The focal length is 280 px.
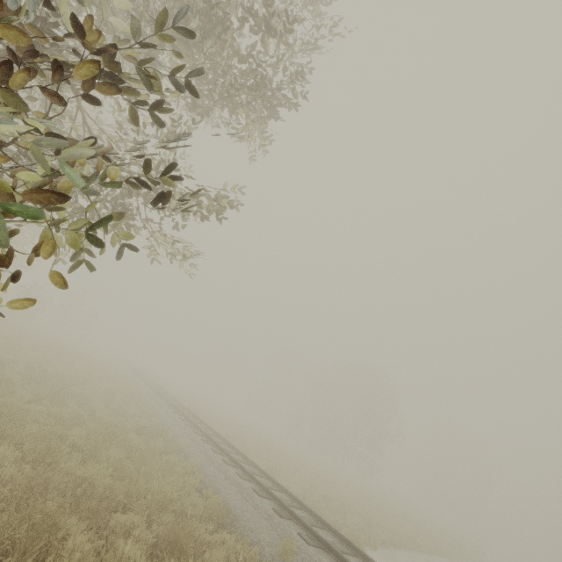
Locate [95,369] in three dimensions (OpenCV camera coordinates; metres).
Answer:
(-13.23, 6.29, 20.02)

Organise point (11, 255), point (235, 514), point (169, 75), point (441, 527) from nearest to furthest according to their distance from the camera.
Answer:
point (11, 255), point (169, 75), point (235, 514), point (441, 527)

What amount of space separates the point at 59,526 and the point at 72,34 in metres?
5.56

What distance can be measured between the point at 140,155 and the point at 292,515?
10.2m

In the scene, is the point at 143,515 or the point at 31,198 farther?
the point at 143,515

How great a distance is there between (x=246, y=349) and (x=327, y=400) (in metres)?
34.9

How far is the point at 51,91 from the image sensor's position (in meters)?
1.47

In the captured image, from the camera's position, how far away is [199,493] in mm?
8438

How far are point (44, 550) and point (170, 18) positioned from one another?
9617 mm

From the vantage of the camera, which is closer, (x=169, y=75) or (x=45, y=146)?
(x=45, y=146)

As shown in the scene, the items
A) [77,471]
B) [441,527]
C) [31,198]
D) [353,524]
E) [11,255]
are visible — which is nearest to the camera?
[31,198]

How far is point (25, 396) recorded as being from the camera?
841 cm

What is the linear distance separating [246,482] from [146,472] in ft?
13.5

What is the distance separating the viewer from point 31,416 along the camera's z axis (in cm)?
750

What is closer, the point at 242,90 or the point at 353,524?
the point at 242,90

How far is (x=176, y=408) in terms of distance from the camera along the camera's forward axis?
18359mm

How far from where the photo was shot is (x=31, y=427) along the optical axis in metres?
6.99
